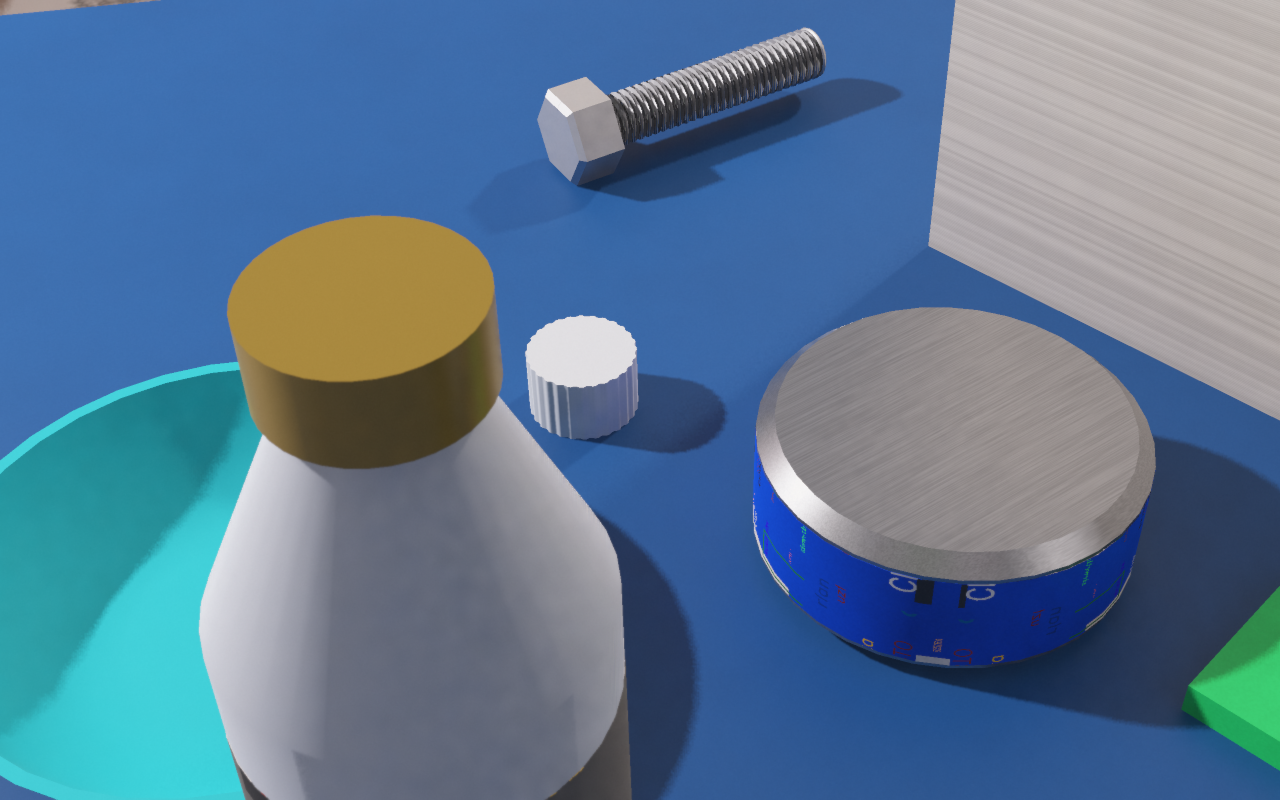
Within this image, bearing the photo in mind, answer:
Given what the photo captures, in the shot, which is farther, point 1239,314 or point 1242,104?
point 1239,314

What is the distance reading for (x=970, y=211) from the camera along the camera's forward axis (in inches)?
17.84

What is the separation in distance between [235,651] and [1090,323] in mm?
290

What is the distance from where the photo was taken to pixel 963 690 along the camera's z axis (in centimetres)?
35.7

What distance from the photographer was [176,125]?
0.525 metres

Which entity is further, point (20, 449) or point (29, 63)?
point (29, 63)

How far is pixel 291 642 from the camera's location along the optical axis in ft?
0.671

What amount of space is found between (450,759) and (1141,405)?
0.860ft

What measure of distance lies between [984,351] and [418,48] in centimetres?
25.0

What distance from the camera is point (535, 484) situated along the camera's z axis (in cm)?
21.1

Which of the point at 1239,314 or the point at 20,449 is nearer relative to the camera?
the point at 20,449

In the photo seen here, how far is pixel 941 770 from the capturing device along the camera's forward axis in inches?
13.48

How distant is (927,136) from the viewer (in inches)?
20.12

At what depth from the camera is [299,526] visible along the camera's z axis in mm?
200

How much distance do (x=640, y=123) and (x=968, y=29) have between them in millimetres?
110

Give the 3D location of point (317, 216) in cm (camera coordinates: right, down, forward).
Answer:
(-9.2, -5.2, 48.8)

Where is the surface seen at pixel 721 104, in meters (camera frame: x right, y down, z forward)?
(0.024, -0.088, 0.510)
